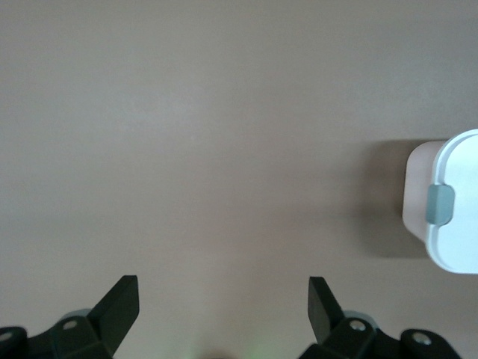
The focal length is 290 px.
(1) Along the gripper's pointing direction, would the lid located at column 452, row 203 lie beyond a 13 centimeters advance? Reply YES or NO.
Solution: YES
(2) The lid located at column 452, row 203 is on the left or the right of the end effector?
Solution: right
